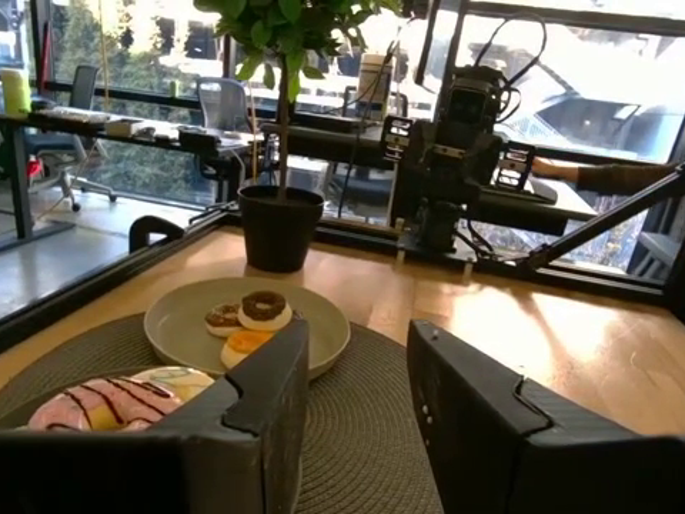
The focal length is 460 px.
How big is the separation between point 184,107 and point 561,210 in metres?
3.100

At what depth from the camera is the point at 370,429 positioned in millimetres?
354

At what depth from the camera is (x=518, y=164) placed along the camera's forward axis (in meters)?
0.593

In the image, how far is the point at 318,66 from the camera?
566mm

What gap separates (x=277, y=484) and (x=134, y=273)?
0.549 m

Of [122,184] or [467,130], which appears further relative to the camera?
[122,184]

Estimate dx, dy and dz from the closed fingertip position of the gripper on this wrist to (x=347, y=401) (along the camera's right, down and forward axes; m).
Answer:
(-0.001, 0.099, 0.271)

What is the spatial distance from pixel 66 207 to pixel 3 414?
12.409ft

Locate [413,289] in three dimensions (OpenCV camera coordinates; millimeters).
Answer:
(96, 44, 641)

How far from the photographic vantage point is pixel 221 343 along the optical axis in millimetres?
433

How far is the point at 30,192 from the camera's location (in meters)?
3.331

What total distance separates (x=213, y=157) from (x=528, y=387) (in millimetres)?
2435

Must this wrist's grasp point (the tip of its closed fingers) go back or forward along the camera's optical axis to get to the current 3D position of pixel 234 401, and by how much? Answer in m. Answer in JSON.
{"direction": "back", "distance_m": 0.045}

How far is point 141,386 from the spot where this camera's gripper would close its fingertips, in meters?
0.205

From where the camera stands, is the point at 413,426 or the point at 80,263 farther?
the point at 80,263

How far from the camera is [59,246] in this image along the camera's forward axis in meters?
2.857

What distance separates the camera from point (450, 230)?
2.453ft

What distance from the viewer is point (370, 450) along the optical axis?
0.332 m

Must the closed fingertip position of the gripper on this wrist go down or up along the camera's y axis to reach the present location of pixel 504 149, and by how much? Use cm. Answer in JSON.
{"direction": "up", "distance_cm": 15.4}

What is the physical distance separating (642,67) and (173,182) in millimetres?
3272

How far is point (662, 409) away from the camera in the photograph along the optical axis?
44.7 centimetres

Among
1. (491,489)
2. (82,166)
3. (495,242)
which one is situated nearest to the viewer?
(491,489)

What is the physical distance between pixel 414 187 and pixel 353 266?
0.160 meters

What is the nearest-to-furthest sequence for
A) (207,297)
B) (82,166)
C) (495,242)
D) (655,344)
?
(207,297), (655,344), (495,242), (82,166)

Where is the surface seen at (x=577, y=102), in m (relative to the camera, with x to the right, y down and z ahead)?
(1.442, -0.954, 2.914)

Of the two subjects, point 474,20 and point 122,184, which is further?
point 122,184

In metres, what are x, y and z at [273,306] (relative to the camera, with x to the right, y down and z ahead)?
(-0.066, 0.046, 0.433)
